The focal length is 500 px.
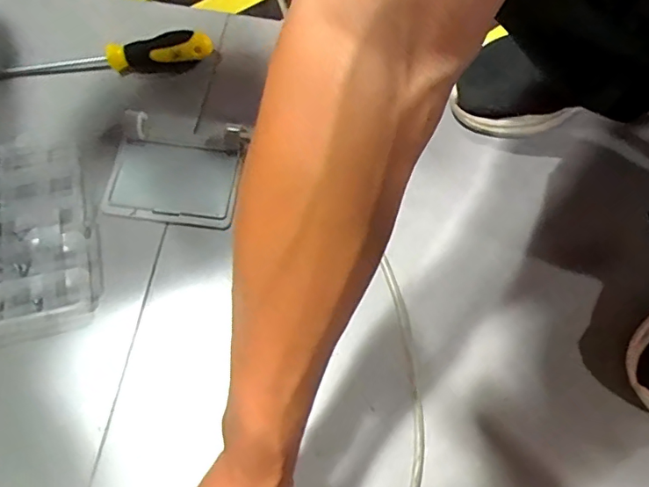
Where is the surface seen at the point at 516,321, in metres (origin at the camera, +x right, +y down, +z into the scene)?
(0.173, 0.070, 0.438)

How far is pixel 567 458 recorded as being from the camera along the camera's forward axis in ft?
1.30

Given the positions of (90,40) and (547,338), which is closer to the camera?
(547,338)

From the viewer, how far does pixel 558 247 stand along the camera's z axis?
1.531ft

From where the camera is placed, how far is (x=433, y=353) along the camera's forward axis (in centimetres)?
42.7

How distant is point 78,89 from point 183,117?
0.12m

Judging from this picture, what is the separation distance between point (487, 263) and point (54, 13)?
0.55m

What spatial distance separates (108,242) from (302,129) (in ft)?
1.14

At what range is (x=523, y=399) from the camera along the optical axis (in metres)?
0.41

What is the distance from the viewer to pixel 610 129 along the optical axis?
497 mm

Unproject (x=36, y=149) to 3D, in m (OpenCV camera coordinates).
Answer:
(-0.273, -0.089, 0.489)

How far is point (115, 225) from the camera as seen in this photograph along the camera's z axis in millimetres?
467

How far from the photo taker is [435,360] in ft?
1.40

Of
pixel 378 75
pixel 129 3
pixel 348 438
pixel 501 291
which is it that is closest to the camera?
pixel 378 75

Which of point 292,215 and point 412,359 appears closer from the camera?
point 292,215

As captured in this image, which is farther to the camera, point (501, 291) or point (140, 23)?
point (140, 23)

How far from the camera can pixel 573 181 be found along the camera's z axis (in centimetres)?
47.9

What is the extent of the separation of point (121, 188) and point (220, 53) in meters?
0.17

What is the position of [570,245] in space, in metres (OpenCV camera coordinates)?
(0.237, 0.002, 0.469)

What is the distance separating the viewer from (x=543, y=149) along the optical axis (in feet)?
1.65

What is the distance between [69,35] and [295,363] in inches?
22.30

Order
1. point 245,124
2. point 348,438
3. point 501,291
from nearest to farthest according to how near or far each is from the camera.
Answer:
point 348,438 < point 501,291 < point 245,124

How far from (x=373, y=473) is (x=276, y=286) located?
0.27 m
